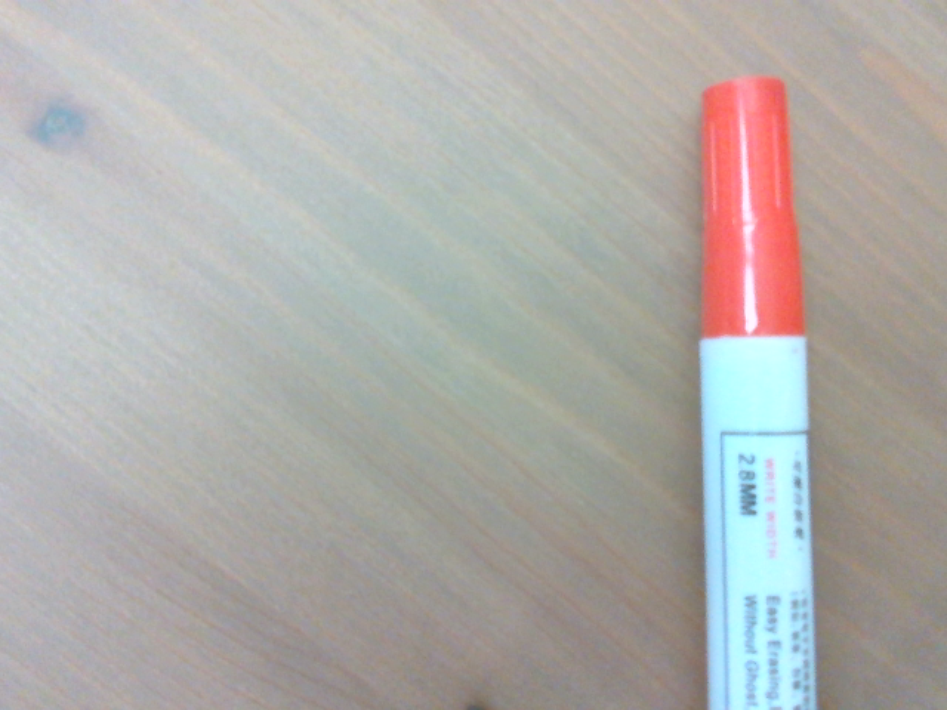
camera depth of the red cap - 14.3 cm
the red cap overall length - 4.1 cm
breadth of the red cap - 1.4 cm
